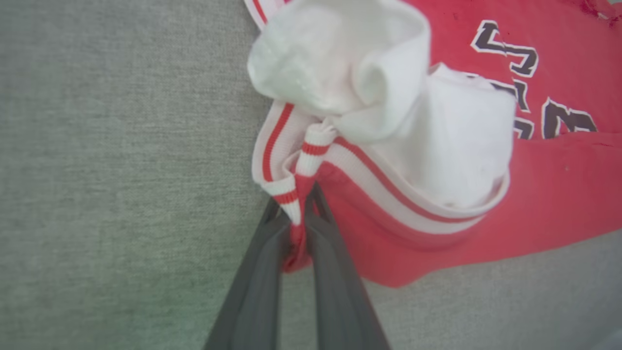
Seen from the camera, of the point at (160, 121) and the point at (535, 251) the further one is the point at (535, 251).
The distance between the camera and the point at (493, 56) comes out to 15.5 cm.
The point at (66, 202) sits 8.7 cm from the camera.
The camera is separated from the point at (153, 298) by 9.1 cm.
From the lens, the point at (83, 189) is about 8.9 cm away.
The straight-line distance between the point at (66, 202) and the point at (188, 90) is 6.4 cm.
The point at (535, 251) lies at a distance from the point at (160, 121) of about 23.1 cm.
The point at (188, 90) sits 10.5 cm from the camera.
